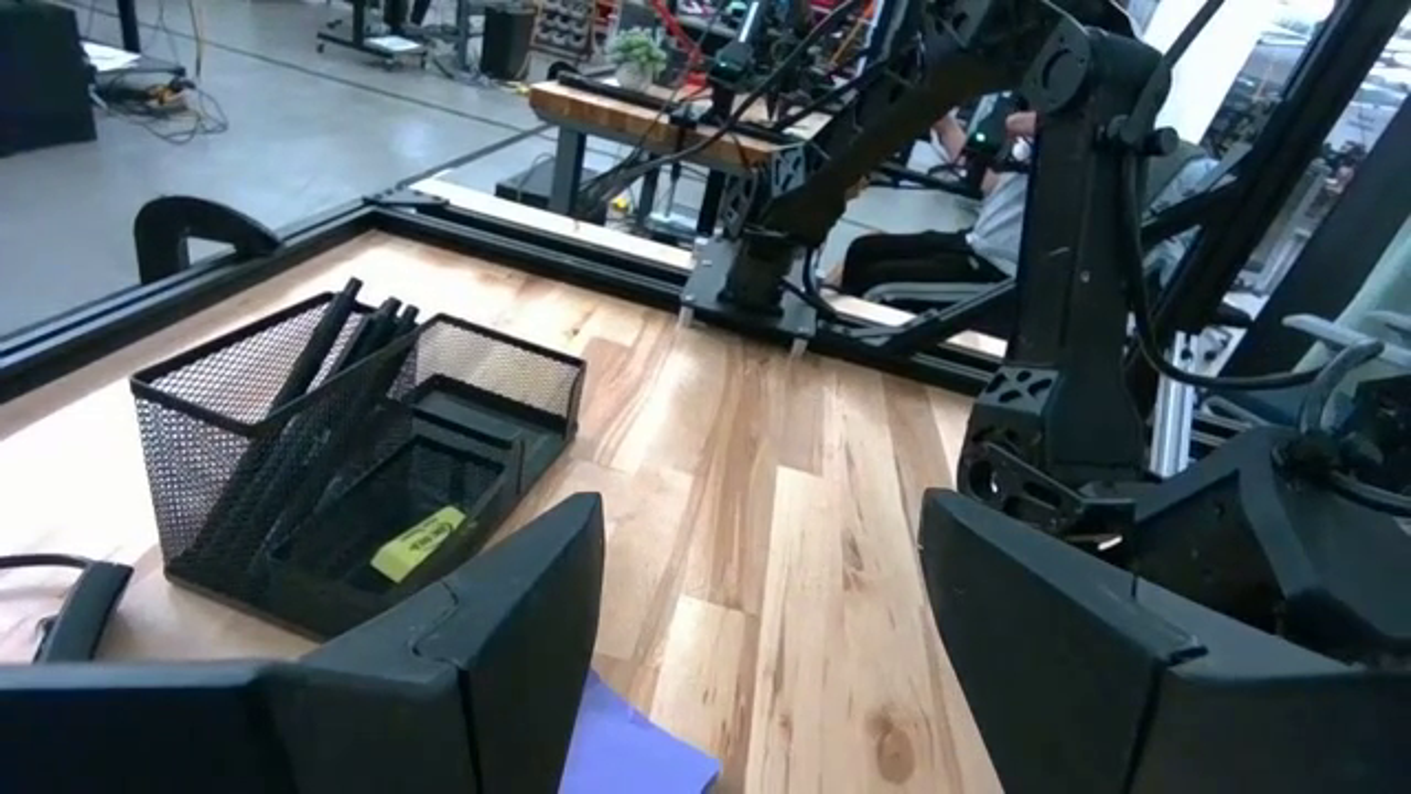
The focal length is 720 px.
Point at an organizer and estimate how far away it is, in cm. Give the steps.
Pixel: (419, 437)
Endpoints: (159, 536), (574, 358)
Span in pixels = √((574 - 159)² + (536 - 358)²) = 452 px
Actual span ≈ 23.3 cm
Distance from the camera = focal length × actual span / span in pixels = 720 × 23.3 / 452 = 37.1 cm
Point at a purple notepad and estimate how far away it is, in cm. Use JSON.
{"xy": [629, 759], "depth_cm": 29.0}
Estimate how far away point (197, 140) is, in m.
3.14
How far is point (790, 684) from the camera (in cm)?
34.0
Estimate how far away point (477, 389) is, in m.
0.48
